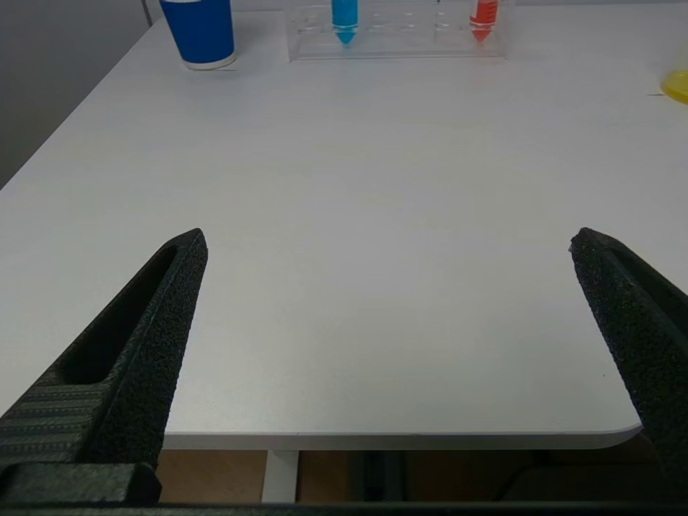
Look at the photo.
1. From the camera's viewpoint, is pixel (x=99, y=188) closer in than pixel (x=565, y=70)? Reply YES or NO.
YES.
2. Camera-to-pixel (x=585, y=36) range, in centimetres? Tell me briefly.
Looks like 53.9 cm.
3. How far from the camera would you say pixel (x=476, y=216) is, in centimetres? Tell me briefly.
Roughly 34.4 cm.
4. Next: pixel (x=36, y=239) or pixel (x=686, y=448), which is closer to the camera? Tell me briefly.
It's pixel (x=686, y=448).
